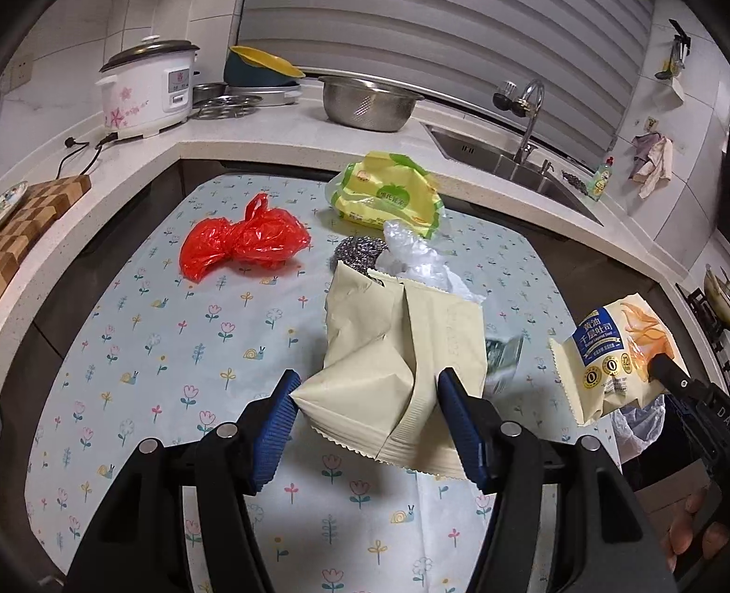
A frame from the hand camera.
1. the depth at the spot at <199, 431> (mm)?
191 mm from the camera.
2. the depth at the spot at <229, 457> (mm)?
64 mm from the camera.
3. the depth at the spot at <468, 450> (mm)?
74 mm from the camera.
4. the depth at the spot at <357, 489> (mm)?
187 mm from the camera.
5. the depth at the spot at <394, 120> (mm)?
615 mm from the camera.
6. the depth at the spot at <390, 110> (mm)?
583 mm from the camera.
